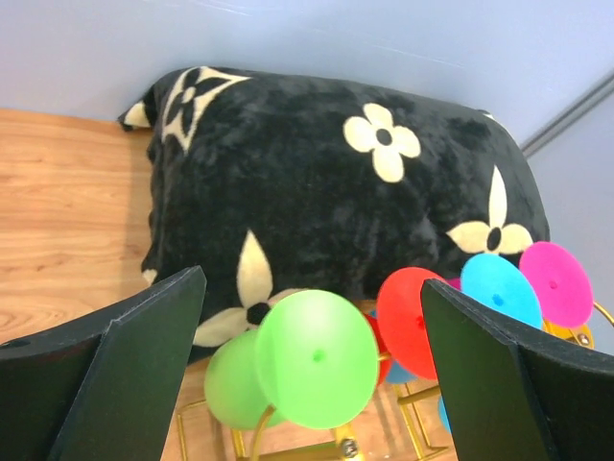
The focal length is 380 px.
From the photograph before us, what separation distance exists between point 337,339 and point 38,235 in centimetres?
48.2

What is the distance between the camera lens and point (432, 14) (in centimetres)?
56.6

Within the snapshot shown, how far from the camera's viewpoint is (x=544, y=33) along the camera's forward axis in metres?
0.64

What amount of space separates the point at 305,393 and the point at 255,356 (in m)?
0.03

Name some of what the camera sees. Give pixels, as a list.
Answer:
- green glass (316, 358)

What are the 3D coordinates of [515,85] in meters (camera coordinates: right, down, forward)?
(0.404, -0.294, 0.738)

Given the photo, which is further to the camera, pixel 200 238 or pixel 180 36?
pixel 180 36

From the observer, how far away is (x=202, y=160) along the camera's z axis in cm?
43.0

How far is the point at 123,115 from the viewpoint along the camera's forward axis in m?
0.61

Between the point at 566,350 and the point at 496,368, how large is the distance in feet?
0.05

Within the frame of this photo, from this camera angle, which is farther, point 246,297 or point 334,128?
point 334,128

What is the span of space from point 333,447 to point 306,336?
6.2 centimetres

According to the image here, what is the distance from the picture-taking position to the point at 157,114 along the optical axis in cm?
55.7

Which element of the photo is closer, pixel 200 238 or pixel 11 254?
pixel 200 238

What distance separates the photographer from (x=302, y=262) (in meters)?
0.44

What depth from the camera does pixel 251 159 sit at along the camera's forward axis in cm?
42.1

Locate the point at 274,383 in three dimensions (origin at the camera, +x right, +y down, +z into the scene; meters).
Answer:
(-0.020, 0.078, 0.196)

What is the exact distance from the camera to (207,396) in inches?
12.57
